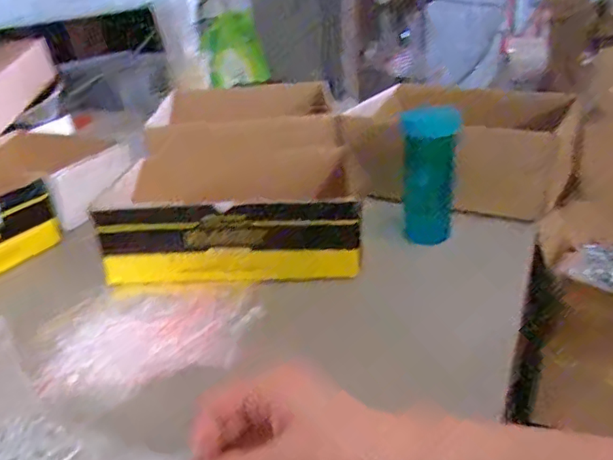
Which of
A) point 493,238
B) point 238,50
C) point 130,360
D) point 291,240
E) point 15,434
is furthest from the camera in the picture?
point 238,50

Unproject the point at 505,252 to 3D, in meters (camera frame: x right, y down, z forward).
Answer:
(0.280, 0.032, 0.754)

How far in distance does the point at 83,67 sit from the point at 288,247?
98.6cm

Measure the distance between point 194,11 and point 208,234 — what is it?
919mm

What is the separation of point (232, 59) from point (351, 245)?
115.4 cm

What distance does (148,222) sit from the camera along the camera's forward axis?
62.4 cm

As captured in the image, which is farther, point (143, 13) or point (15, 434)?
point (143, 13)

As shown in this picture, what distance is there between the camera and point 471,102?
1017mm

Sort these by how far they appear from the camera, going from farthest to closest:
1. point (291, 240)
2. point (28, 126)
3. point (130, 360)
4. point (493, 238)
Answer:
point (28, 126) → point (493, 238) → point (291, 240) → point (130, 360)

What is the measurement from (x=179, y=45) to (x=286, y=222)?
93.3cm

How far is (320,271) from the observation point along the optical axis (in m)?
0.635

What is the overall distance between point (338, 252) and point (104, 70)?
1013mm

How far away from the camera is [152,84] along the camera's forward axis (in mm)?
1414

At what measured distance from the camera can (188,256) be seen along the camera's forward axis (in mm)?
627

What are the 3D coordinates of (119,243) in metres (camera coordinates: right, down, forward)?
(-0.215, 0.016, 0.630)

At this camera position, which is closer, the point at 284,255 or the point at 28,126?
the point at 284,255

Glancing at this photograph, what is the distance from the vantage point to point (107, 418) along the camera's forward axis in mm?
458

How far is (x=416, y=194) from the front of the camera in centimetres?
70.9

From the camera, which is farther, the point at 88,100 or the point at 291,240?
the point at 88,100

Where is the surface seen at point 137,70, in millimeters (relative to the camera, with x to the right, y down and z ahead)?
(-429, -406, 1389)

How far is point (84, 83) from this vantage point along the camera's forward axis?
4.472 feet

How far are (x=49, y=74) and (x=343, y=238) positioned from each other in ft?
2.564

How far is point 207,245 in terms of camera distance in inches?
24.58
